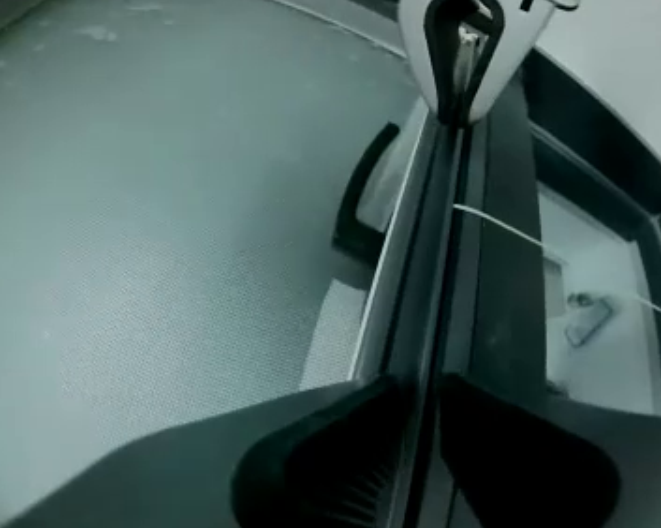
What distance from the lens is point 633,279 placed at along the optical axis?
445mm

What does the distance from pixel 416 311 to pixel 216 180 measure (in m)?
0.197

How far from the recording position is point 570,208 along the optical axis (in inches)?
20.15

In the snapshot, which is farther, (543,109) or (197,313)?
(543,109)

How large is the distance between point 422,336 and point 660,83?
630mm

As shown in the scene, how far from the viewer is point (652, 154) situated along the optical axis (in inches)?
12.40

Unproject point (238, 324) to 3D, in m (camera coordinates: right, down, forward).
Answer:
(-0.064, 0.042, 0.202)

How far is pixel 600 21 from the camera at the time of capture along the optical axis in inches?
8.51

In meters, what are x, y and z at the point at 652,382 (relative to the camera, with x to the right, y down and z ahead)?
(0.643, 0.280, 0.323)

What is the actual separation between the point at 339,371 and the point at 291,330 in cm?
4.5

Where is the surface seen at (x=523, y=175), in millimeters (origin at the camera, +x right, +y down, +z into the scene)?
(181, -87, 220)

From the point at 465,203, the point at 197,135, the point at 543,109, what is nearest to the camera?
the point at 465,203

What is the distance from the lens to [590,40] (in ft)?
0.817

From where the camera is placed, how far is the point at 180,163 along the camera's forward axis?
239mm

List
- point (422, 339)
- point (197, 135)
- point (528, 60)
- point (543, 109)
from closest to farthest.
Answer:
point (422, 339)
point (197, 135)
point (528, 60)
point (543, 109)

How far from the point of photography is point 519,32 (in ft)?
0.357

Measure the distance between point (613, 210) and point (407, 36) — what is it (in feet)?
2.301

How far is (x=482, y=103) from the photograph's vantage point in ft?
0.494

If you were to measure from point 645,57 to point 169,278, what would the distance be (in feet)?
2.327

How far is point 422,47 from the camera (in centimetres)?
14.8

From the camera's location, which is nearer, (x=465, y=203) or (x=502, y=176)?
(x=465, y=203)

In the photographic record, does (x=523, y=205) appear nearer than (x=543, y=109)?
Yes

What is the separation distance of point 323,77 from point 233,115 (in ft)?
0.412
